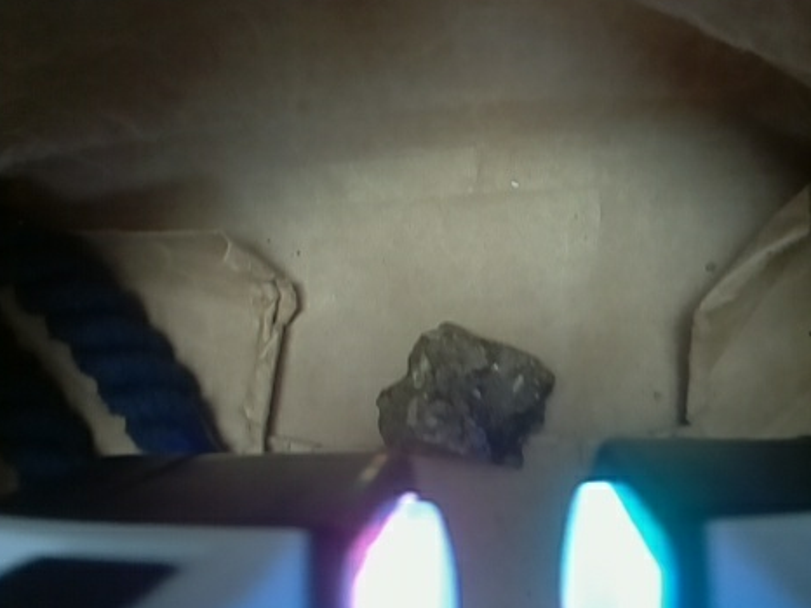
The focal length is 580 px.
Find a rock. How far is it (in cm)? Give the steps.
Pixel: (463, 394)
Edges: (400, 379), (544, 420)
Size in the image = √((544 − 400)² + (420 − 379)²) = 150 px
Physical size ≈ 3.7 cm
Depth = focal length × physical size / size in the image = 580 × 3.7 / 150 = 14.3 cm
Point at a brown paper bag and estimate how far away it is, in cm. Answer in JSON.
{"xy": [522, 211], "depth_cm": 14.2}
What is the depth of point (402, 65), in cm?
12.7
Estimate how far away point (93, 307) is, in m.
0.127
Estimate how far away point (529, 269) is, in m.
0.143
